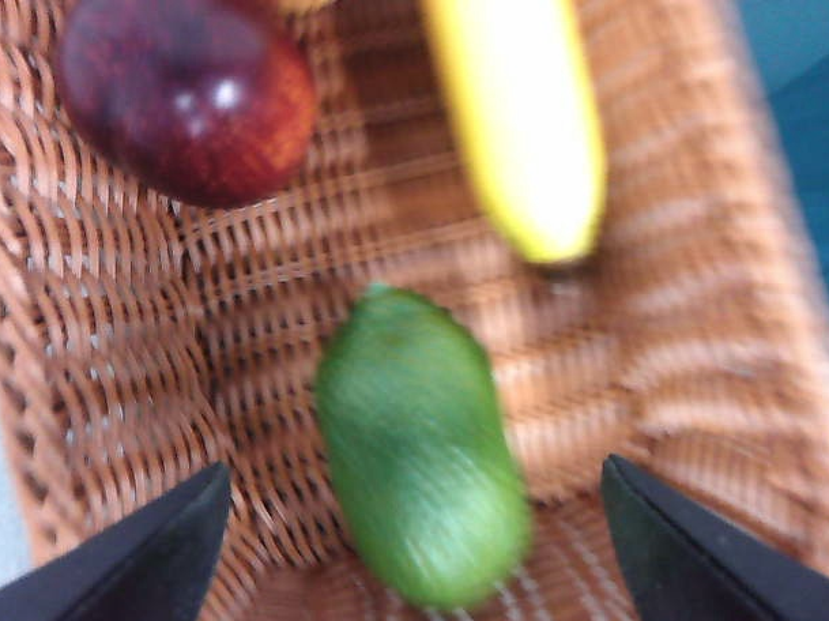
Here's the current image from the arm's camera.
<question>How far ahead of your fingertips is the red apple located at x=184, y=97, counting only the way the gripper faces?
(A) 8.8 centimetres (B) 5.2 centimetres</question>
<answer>B</answer>
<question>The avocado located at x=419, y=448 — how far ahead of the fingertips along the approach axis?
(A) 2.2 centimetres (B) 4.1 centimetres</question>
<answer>A</answer>
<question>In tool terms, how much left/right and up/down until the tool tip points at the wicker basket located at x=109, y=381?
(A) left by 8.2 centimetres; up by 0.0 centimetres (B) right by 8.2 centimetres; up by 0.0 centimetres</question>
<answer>A</answer>
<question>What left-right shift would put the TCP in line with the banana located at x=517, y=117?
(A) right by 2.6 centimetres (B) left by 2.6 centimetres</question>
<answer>A</answer>
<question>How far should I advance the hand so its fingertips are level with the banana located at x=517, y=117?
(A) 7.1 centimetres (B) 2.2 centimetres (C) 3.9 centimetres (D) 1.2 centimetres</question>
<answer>A</answer>
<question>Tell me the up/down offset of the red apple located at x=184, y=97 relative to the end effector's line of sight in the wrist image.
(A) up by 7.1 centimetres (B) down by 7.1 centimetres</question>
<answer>A</answer>
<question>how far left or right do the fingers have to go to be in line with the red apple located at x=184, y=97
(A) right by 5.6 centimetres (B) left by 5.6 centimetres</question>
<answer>B</answer>
